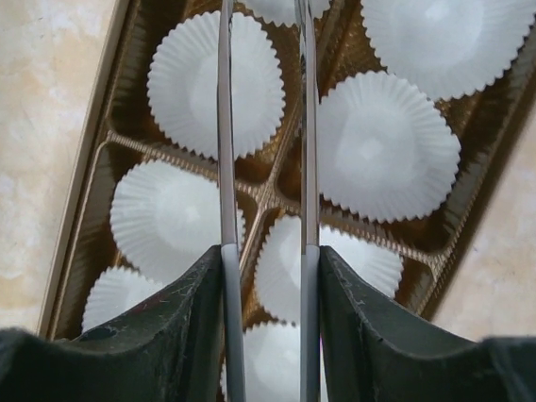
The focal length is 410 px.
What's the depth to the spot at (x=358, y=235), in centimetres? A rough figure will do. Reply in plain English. I'd say 22 centimetres.
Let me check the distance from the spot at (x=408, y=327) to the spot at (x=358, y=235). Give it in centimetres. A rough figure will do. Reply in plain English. 14 centimetres
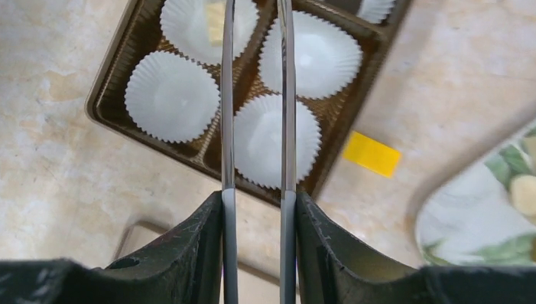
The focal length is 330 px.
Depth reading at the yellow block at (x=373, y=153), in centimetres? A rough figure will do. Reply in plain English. About 28 centimetres.
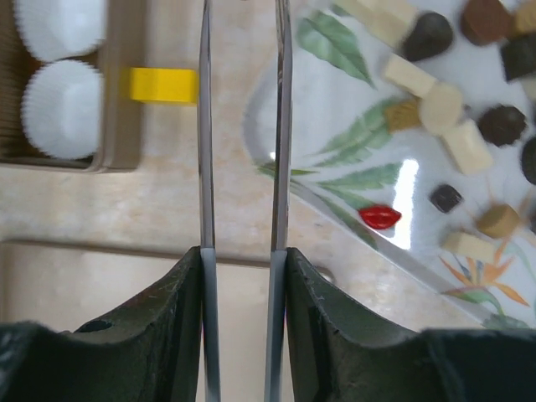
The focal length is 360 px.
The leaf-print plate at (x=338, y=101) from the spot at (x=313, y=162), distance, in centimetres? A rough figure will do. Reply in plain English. Best guess: 5 centimetres.
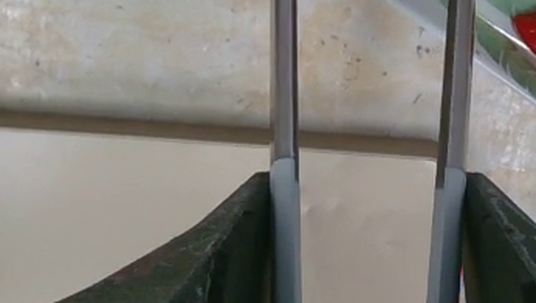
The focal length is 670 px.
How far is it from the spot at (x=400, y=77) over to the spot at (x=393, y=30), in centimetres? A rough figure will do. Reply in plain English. Roughly 2 centimetres in a straight line.
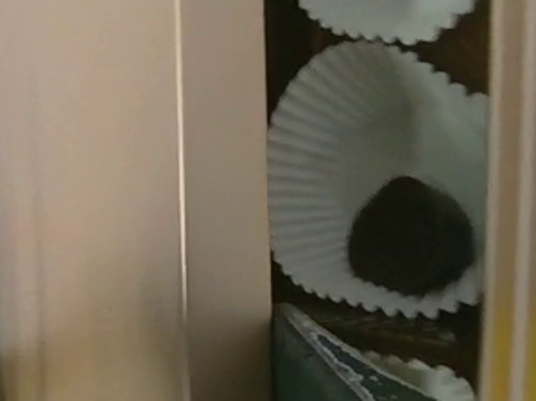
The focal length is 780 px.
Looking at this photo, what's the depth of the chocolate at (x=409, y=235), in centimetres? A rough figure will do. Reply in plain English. I'd estimate 22 centimetres.
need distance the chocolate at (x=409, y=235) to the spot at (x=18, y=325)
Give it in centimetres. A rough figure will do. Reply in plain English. I get 13 centimetres.
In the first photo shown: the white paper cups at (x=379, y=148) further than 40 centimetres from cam no
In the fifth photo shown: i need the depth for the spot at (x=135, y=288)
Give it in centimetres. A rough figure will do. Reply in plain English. It's 15 centimetres away.
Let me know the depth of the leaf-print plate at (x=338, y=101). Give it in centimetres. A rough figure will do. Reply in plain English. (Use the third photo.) About 28 centimetres.
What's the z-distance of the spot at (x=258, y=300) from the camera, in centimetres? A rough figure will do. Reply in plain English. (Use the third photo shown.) Its depth is about 31 centimetres.
